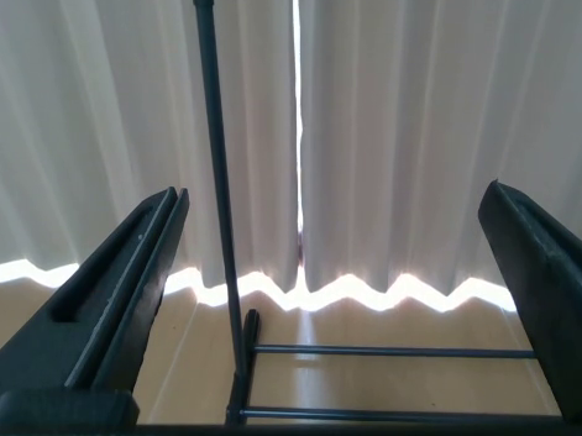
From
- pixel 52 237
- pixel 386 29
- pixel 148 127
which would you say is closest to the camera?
pixel 386 29

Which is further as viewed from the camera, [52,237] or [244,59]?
[52,237]

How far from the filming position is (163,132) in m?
0.919

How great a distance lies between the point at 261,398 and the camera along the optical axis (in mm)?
849

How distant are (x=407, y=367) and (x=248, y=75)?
73.0cm

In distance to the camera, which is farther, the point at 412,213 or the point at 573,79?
the point at 412,213

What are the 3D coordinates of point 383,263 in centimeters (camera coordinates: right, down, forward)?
(23.5, 11.6, 100.9)

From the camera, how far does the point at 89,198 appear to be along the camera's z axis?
3.442 feet

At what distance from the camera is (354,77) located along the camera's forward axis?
0.804 m

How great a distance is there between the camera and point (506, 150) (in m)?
0.837

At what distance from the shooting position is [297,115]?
0.850 meters

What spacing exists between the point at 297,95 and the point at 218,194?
0.299m

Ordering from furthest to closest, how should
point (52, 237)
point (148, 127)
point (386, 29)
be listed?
point (52, 237)
point (148, 127)
point (386, 29)

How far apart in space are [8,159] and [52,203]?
14.4cm

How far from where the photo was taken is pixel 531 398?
0.827 metres

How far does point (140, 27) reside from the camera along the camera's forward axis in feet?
2.598

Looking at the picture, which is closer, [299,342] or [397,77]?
[397,77]

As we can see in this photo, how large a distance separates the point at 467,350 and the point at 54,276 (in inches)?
44.78

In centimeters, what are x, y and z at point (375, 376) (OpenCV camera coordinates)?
(18.7, 35.2, 88.3)

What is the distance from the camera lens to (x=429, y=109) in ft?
2.663

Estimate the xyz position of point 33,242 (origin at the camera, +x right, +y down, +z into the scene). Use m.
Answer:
(-0.730, 0.070, 1.149)

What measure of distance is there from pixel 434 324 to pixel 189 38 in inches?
33.74

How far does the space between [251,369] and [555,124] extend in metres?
0.830
